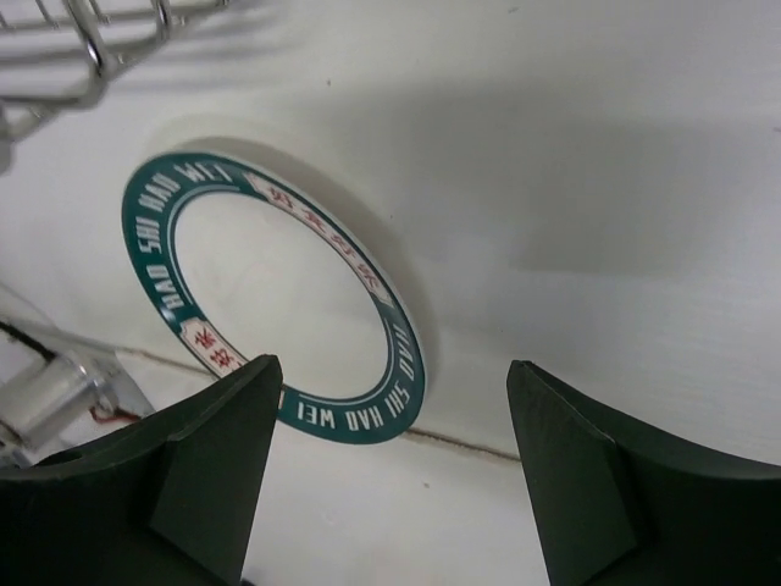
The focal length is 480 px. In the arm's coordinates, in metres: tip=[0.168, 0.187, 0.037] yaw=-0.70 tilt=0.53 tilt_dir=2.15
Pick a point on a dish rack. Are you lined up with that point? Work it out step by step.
Dish rack: pixel (39, 21)
Going straight down, the gripper lands at: (459, 275)
Offset right in the image ≈ -0.200 m
Offset up in the image ≈ 0.070 m
Image right, in the arm's axes = (cos(yaw), sin(yaw)) = (cos(-0.70), sin(-0.70)) = (0.765, -0.644)
Image up, in the arm's axes = (-sin(yaw), cos(yaw)) = (0.644, 0.765)
Move = offset right · image right + offset up · image up = -0.200 · (0.765, -0.644) + 0.070 · (0.644, 0.765) = (-0.108, 0.182) m
New position = tip + move = (0.168, 0.187) + (-0.108, 0.182) = (0.060, 0.369) m
Distance to move = √((-0.108)² + 0.182²) = 0.212 m
Lined up (within 0.02 m)? 0.212 ≥ 0.02, so no
